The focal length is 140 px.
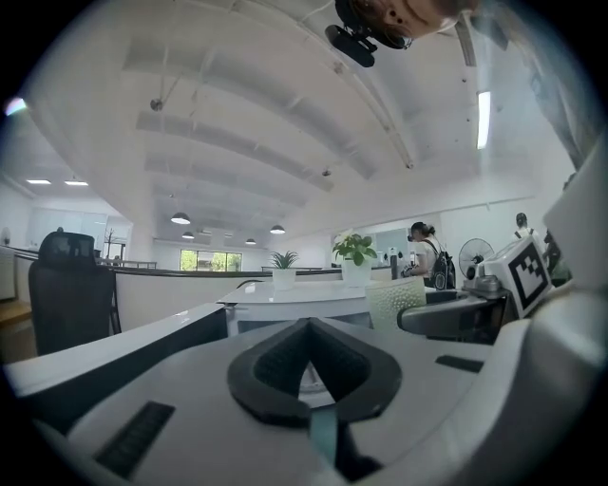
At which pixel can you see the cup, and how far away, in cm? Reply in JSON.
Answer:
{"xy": [397, 302], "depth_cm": 13.0}

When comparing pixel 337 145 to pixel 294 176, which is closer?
pixel 337 145

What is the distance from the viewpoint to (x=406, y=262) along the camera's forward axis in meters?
3.594

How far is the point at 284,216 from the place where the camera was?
19.784 feet

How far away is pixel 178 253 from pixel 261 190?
428.4 cm

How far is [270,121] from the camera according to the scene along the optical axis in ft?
7.107

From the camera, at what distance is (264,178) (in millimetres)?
3887

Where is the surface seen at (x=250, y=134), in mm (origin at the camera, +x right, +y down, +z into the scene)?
(-1150, -2299, 2434)

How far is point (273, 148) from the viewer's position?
288.4cm

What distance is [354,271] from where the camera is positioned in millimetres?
321

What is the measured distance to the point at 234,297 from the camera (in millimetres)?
219

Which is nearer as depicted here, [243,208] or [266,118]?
[266,118]

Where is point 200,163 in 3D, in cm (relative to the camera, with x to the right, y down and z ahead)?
(-270.0, -209.1, 291.7)

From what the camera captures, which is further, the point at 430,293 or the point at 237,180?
the point at 237,180

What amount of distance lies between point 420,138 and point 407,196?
1391 mm

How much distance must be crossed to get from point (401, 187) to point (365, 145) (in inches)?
55.70

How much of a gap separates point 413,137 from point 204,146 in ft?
14.526

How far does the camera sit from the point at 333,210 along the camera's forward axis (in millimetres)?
4503
